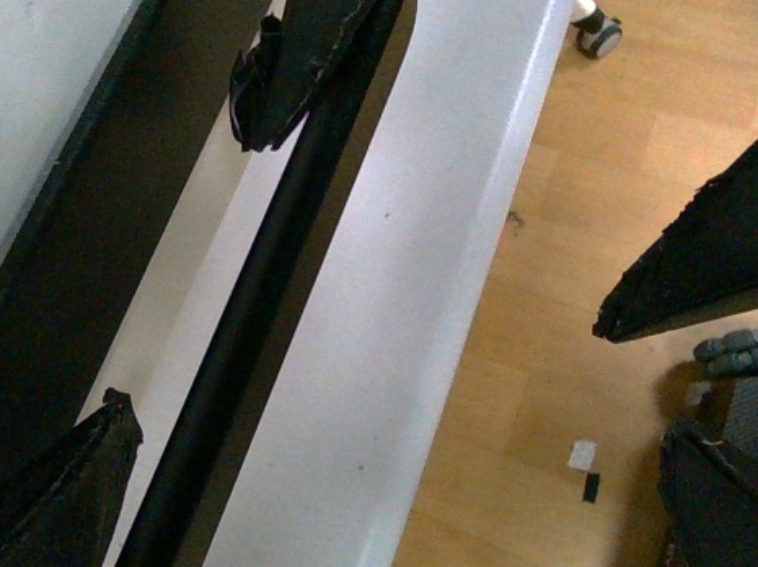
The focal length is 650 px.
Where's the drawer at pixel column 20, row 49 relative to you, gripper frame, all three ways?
Left by 0.045 meters, up by 0.054 meters, forward by 0.001 meters

